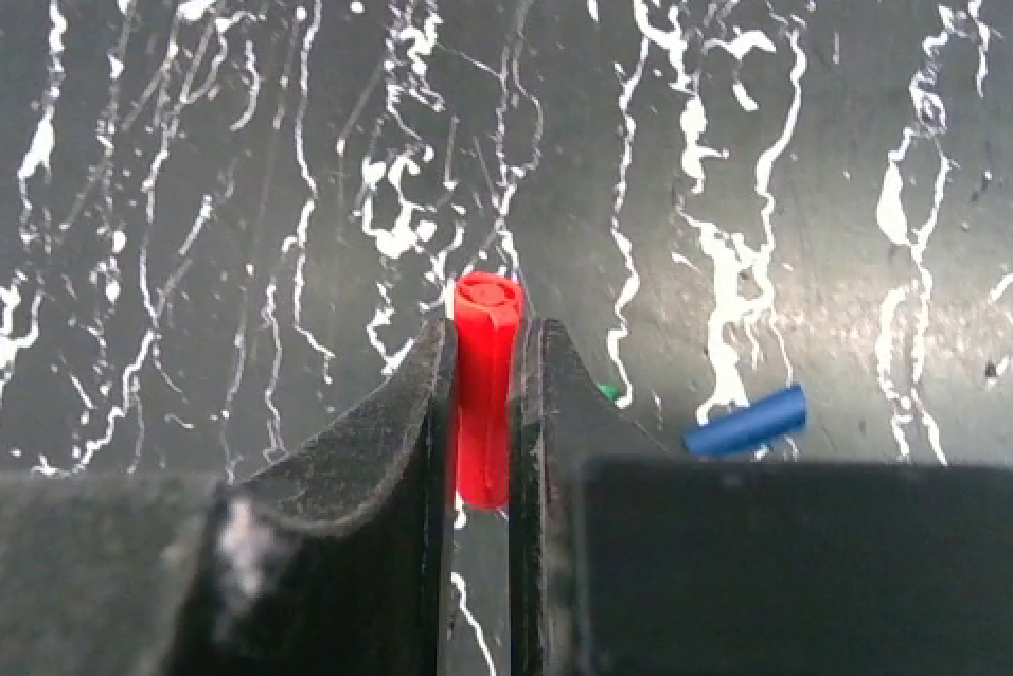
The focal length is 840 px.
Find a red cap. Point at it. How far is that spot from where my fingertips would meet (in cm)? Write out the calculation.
Where the fingertips would meet: pixel (494, 335), depth ≈ 14.9 cm
Red cap: pixel (488, 301), depth ≈ 14.1 cm
Forward = object depth - fingertip depth = 14.1 - 14.9 = -0.8 cm
Right of the fingertips ≈ -0.1 cm
Down from the fingertips ≈ -0.6 cm
Distance = √(forward² + right² + down²) = √((-0.8)² + (-0.1)² + (-0.6)²) = 1.0 cm
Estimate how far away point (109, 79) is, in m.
0.38
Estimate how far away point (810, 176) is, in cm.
28.9
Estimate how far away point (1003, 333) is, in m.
0.26
